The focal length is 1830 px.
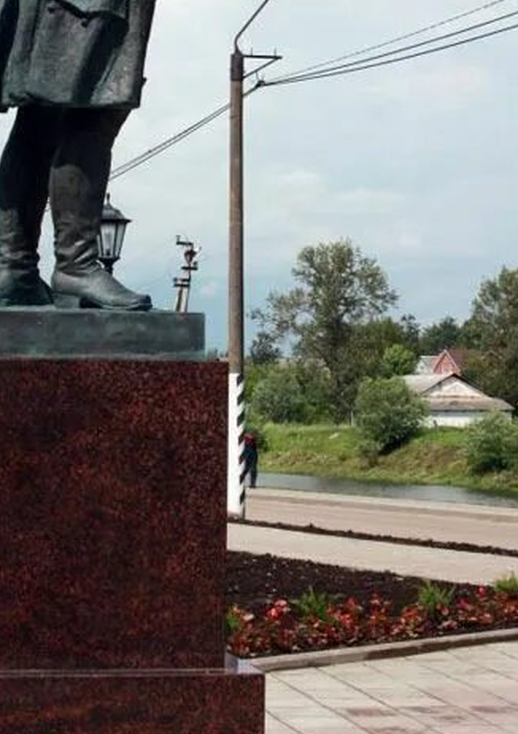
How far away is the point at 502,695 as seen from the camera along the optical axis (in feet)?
31.8

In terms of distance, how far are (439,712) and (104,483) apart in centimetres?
415

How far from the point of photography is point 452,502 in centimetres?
3649

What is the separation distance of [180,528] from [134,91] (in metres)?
1.41

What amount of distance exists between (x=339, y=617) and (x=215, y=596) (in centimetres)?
620

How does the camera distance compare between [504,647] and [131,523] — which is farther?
[504,647]

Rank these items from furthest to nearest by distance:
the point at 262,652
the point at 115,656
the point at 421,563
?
the point at 421,563
the point at 262,652
the point at 115,656

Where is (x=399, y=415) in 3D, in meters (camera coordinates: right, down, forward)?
(4.31, 1.48, 56.77)

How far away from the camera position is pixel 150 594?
5439 millimetres

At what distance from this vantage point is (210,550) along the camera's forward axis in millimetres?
5477

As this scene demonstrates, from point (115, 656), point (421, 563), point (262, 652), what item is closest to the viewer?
point (115, 656)

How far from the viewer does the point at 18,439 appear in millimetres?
5359

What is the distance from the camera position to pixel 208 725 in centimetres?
539

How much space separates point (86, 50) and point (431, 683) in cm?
530

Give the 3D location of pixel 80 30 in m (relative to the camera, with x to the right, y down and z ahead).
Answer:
(-0.56, -1.06, 5.73)

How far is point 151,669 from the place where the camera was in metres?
5.41

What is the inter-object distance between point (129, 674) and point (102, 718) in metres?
0.15

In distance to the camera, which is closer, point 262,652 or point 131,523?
point 131,523

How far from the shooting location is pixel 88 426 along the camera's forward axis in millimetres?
5412

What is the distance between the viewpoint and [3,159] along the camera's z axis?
6141 mm

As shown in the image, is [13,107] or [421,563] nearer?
[13,107]

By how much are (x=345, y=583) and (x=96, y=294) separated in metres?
8.39

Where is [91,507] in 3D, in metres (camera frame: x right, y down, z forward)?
(-0.49, 0.41, 5.40)
